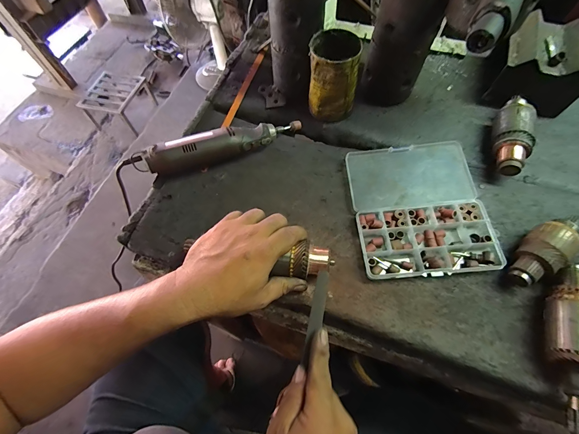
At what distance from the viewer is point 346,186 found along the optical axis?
1.452 ft

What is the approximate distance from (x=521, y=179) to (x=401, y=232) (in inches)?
8.21

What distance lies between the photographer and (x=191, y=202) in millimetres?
434

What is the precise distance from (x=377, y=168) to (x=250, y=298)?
0.28 meters

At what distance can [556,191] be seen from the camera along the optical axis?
42.2 cm

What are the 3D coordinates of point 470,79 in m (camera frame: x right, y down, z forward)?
(0.329, -0.250, 0.524)

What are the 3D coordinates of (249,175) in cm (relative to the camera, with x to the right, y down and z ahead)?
(-6.3, -6.6, 45.6)

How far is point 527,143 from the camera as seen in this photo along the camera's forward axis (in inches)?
15.86

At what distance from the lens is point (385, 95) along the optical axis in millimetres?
483

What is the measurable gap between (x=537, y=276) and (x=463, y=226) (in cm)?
9.6

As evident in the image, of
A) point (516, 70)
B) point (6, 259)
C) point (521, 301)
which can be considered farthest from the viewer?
point (6, 259)

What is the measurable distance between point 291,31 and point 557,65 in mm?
397

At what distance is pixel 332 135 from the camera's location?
1.629ft

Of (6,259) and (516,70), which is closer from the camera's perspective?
(516,70)

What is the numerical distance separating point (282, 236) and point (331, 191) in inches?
5.75

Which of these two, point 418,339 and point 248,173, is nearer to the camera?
point 418,339

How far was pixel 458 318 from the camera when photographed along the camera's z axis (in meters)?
0.35

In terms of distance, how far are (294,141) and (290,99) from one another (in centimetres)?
7.9

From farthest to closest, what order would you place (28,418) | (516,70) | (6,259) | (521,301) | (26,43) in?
(26,43) > (6,259) > (516,70) > (521,301) > (28,418)

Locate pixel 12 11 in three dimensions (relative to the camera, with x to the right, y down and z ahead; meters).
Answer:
(-1.548, -1.152, 1.612)

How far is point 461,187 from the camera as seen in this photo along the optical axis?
419 millimetres

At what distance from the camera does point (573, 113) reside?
0.48 m
